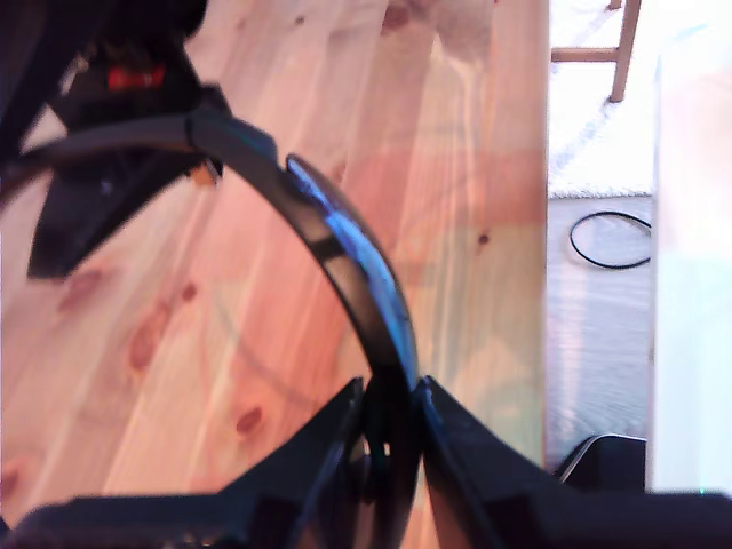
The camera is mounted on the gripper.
Between the spot at column 334, row 403 and the spot at column 455, row 252, which is further from where the shot was taken?

the spot at column 455, row 252

what depth is the spot at column 42, row 265 at
I need it in inches.

5.4 inches

Please report how much more distance separates the camera from the spot at column 597, row 28 than from the spot at column 148, row 341. I need it in inches.

53.4 inches

Any idea how far the spot at column 334, row 403 is from the spot at column 21, row 133 in inches?

3.7 inches

Tell me the distance from the viewpoint to the spot at column 42, row 367. I need it in inches.

13.2 inches

